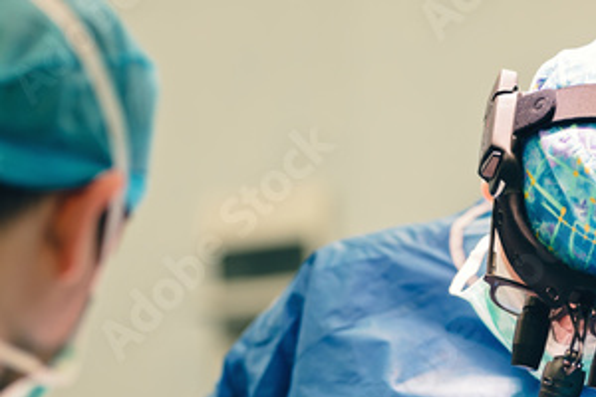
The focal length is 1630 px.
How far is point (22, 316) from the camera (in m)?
0.889
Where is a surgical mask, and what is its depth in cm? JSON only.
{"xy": [509, 320], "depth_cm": 126.1}
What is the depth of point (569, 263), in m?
1.156
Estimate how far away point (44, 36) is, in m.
0.884
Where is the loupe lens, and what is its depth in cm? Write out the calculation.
Location: (531, 334)
Edge pixels: (525, 366), (535, 296)
Size in pixels = √((535 − 525)² + (366 − 296)²) = 71 px
True size ≈ 5.0 cm
Depth = focal length × true size ÷ size in pixels = 1630 × 5.0 ÷ 71 = 114.8 cm
